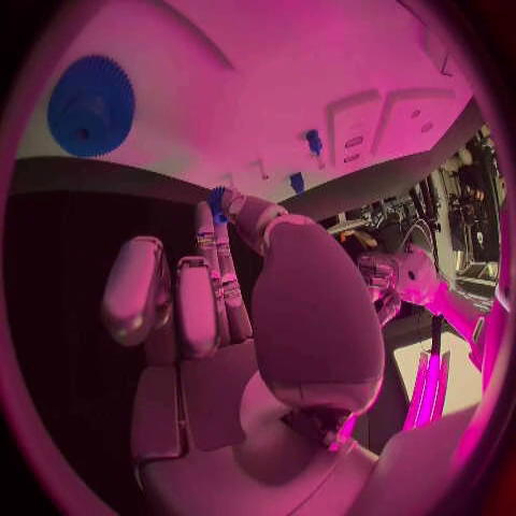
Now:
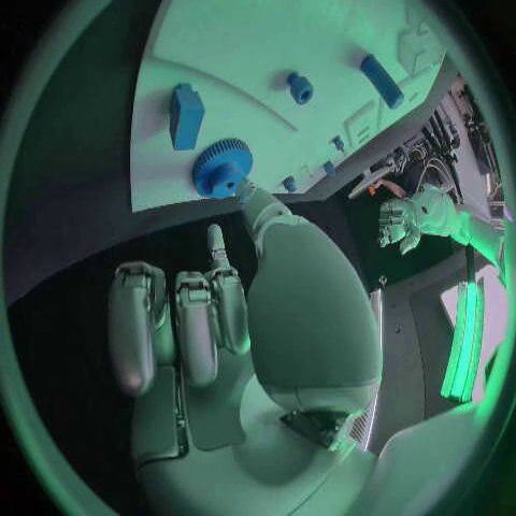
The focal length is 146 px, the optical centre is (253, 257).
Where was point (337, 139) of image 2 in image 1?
[313, 134]
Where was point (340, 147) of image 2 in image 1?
[316, 150]
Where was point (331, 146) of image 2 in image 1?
[304, 147]
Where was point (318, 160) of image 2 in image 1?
[283, 164]
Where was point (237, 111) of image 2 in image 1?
out of view
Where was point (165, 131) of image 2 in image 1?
out of view
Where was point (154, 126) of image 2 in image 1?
out of view
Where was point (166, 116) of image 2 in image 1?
out of view
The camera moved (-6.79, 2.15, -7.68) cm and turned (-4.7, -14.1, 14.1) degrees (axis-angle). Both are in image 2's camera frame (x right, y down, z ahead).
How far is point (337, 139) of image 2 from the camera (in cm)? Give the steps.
Same point in image 1: (313, 134)
Lens distortion: too large to triangulate
Depth by eye ≈ 17.4 cm
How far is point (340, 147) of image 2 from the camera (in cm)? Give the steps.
Same point in image 1: (316, 150)
Lens distortion: too large to triangulate
Depth by eye ≈ 17.8 cm
